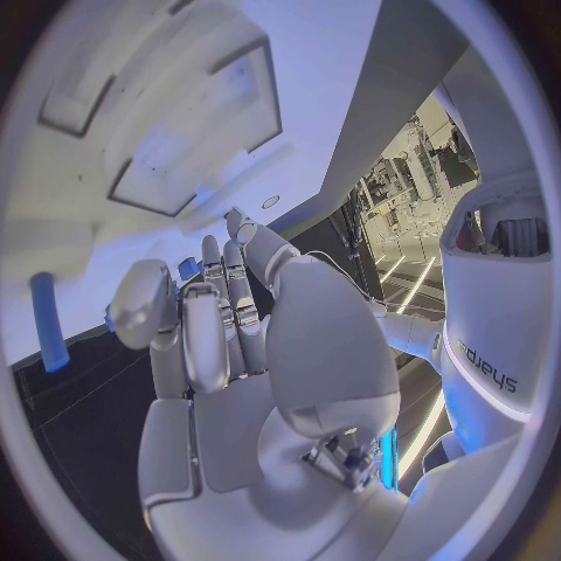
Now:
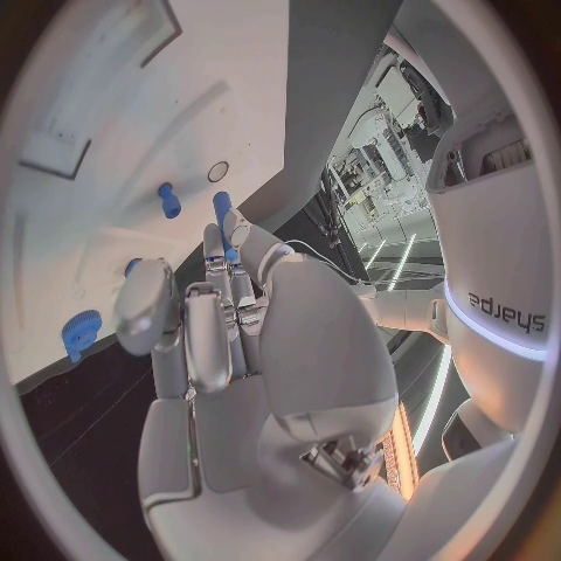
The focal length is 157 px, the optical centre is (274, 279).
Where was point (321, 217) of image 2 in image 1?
[344, 228]
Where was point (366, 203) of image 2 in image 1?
[389, 216]
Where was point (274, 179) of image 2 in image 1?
[309, 200]
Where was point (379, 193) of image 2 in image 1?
[404, 208]
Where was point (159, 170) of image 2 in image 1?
[228, 203]
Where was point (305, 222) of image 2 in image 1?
[328, 231]
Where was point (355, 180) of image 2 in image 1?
[382, 190]
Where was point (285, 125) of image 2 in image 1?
[328, 166]
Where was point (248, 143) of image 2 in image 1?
[296, 181]
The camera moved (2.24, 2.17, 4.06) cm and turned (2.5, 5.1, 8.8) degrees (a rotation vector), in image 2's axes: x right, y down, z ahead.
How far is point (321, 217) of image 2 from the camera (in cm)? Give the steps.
Match in image 1: (344, 228)
Lens distortion: too large to triangulate
Depth ≈ 68.4 cm
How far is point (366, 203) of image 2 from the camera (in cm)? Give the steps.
Match in image 1: (389, 216)
Lens distortion: too large to triangulate
Depth ≈ 268.6 cm
